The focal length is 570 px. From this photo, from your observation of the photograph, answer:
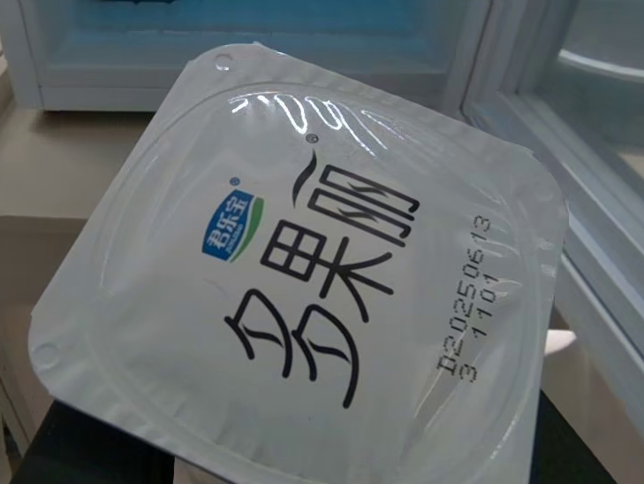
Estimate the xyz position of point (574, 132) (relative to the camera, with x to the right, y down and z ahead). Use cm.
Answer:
(15.2, -6.6, 38.0)

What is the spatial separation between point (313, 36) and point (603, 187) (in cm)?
27.0

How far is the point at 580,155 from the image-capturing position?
365 mm

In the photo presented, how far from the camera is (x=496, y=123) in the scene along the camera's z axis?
414 mm

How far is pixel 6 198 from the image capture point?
0.38m

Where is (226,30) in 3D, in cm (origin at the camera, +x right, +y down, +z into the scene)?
(-8.4, -18.4, 50.0)

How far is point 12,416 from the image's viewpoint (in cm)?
55.0

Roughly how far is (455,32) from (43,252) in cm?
33.8

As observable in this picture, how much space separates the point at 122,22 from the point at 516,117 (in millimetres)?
338

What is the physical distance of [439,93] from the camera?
1.586ft

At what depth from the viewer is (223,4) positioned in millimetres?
540

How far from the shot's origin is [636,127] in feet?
1.22

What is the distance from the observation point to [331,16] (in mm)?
539

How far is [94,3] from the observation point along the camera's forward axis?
52.1cm

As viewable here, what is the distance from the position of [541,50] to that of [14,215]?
0.37 metres

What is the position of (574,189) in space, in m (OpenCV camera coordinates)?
(0.143, -0.030, 0.357)
